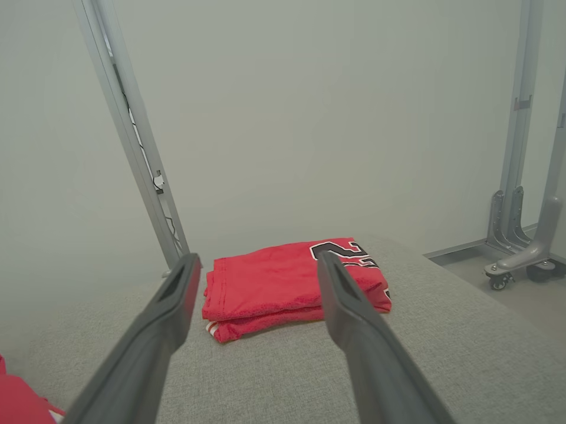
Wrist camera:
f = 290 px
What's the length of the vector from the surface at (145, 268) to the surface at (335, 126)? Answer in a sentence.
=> In the real scene, the surface at (145, 268) and the surface at (335, 126) are separated by 0.629 meters, point to point.
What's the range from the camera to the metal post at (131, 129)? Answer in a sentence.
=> The distance between the camera and the metal post at (131, 129) comes out to 0.648 meters.
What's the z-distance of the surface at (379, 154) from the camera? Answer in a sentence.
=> Looking through the camera, the surface at (379, 154) is about 0.834 meters away.
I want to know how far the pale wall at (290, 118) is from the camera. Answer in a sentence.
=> In camera coordinates, the pale wall at (290, 118) has a depth of 0.740 meters.
